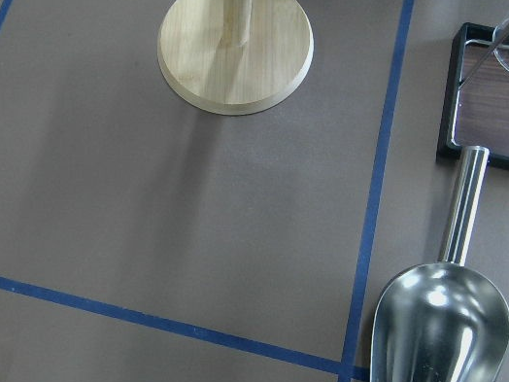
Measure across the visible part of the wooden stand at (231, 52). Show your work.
Real size ≈ 14.8 cm
Edge pixels: (157, 52), (312, 52)
Size in the image = 312 − 157 = 155 px
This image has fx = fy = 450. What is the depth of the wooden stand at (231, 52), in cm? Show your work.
Depth = focal length × real size / size in the image = 450 × 14.8 / 155 = 43.0 cm
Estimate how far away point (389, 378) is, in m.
0.34
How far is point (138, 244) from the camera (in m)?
0.40
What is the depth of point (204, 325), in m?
0.38
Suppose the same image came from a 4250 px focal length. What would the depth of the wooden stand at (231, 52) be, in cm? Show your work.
Depth = focal length × real size / size in the image = 4250 × 14.8 / 155 = 405.8 cm
